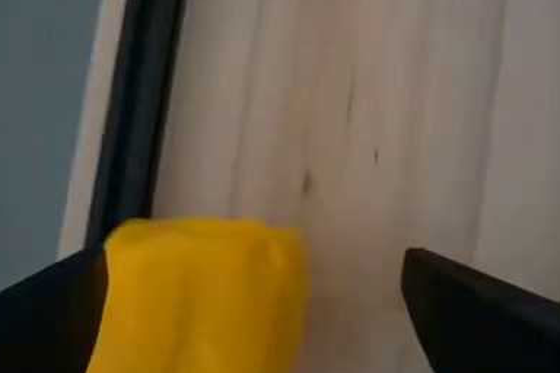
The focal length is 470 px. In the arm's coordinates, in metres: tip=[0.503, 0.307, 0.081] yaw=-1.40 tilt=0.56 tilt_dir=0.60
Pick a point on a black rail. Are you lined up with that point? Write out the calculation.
Black rail: pixel (146, 85)
Going straight down, the gripper lands at: (284, 271)
Offset right in the image ~ -0.061 m
Offset up in the image ~ 0.076 m
Image right, in the arm's axes = (cos(yaw), sin(yaw)) = (cos(-1.40), sin(-1.40)) = (0.170, -0.985)
Image up, in the arm's axes = (-sin(yaw), cos(yaw)) = (0.985, 0.170)
Move = offset right * image right + offset up * image up = -0.061 * (0.170, -0.985) + 0.076 * (0.985, 0.170) = (0.064, 0.073) m
New position = tip + move = (0.503, 0.307) + (0.064, 0.073) = (0.567, 0.380) m
Distance to move = sqrt(0.064**2 + 0.073**2) = 0.097 m
Lined up (within 0.02 m)? 0.097 >= 0.02, so no
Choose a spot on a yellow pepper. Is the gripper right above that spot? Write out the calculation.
Yellow pepper: pixel (196, 325)
Going straight down, the gripper lands at: (284, 271)
Offset right in the image ~ -0.023 m
Offset up in the image ~ -0.015 m
Image right, in the arm's axes = (cos(yaw), sin(yaw)) = (cos(-1.40), sin(-1.40)) = (0.170, -0.985)
Image up, in the arm's axes = (-sin(yaw), cos(yaw)) = (0.985, 0.170)
Move = offset right * image right + offset up * image up = -0.023 * (0.170, -0.985) + (-0.015) * (0.985, 0.170) = (-0.019, 0.020) m
New position = tip + move = (0.503, 0.307) + (-0.019, 0.020) = (0.484, 0.327) m
Distance to move = sqrt((-0.019)**2 + 0.020**2) = 0.028 m
Lined up (within 0.02 m)? 0.028 >= 0.02, so no
